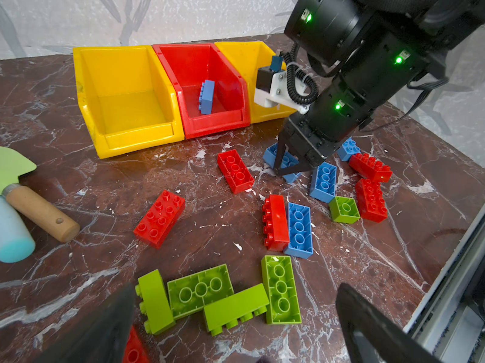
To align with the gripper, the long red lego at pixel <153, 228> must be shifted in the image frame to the right.
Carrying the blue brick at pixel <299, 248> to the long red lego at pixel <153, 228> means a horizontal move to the left in the frame.
